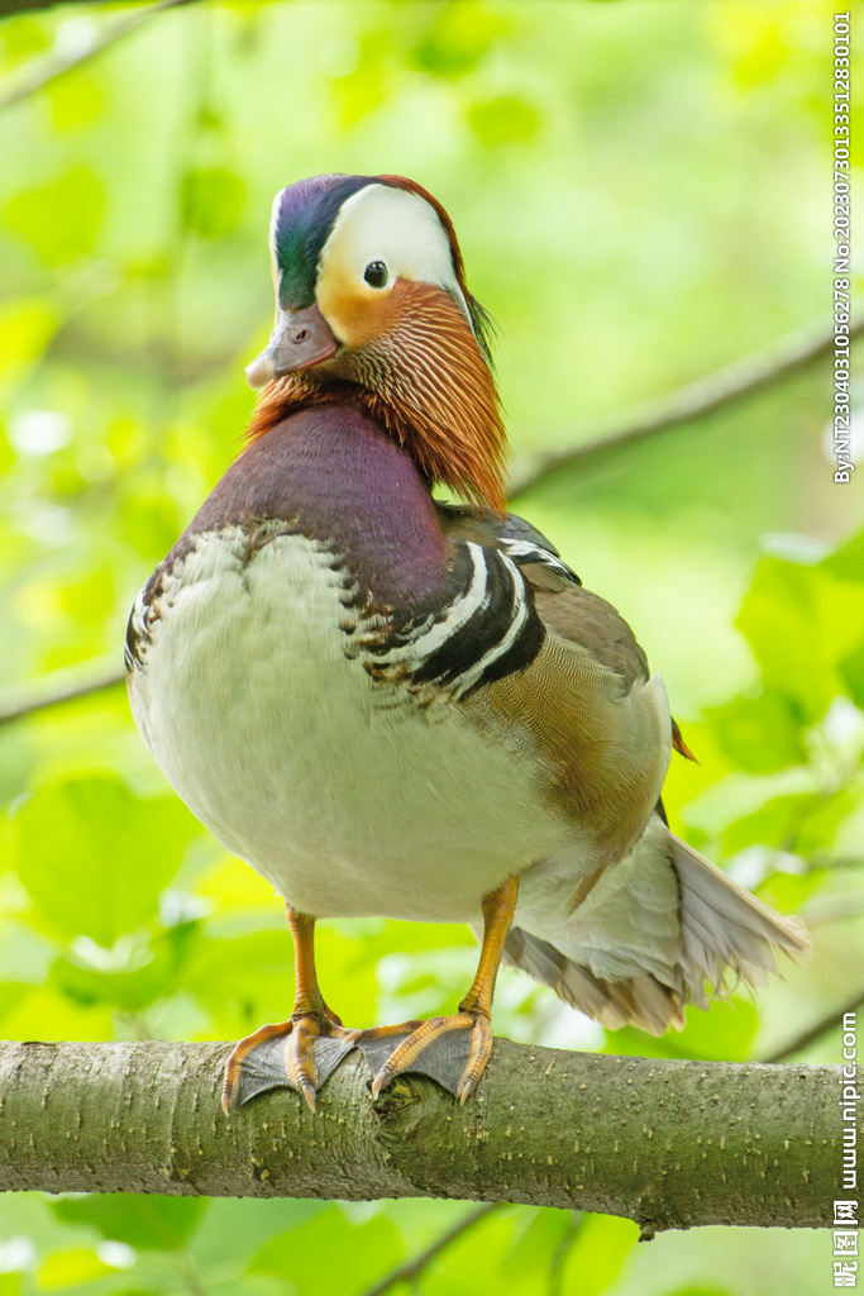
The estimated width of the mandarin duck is 15.6 cm.
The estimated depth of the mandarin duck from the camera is 60.8 cm.
